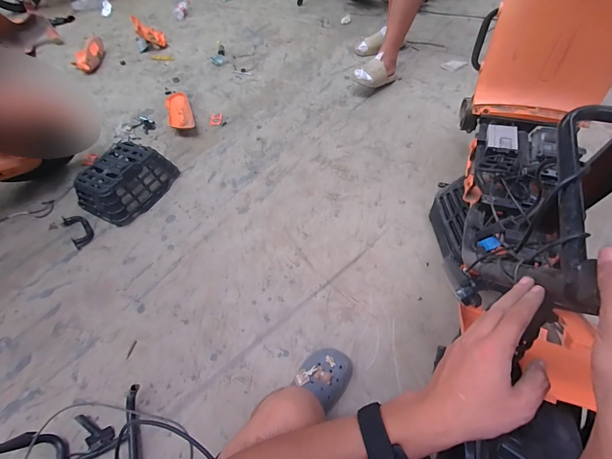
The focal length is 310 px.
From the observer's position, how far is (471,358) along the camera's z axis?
0.915 feet

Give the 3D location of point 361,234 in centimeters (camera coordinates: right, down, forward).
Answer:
(18.4, 1.6, 101.7)

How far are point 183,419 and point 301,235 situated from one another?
0.60m

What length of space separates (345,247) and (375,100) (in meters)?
0.82

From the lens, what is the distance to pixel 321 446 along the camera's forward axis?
0.28 metres

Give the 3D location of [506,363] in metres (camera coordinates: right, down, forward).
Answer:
(0.176, 0.117, 0.268)

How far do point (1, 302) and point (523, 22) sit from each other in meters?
1.56

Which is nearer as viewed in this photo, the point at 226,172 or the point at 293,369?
the point at 293,369

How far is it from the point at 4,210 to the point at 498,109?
1619mm

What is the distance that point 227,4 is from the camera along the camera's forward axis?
2.06 m

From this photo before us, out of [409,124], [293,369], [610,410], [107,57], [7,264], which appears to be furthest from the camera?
[107,57]

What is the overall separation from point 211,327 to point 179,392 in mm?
174

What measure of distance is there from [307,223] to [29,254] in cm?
90.9

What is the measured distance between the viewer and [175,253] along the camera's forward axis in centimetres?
100.0

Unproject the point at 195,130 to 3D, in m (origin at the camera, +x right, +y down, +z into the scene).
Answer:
(-0.500, -0.449, 1.385)

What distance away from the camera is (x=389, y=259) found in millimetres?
966

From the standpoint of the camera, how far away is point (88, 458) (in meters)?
0.69

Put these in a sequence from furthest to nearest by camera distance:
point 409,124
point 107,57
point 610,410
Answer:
point 107,57, point 409,124, point 610,410

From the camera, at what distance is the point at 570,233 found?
0.29 m

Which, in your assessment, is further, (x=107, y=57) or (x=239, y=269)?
(x=107, y=57)

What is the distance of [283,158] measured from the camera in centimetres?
124.5

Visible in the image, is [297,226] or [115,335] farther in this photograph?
[297,226]

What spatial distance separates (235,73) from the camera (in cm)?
160.5
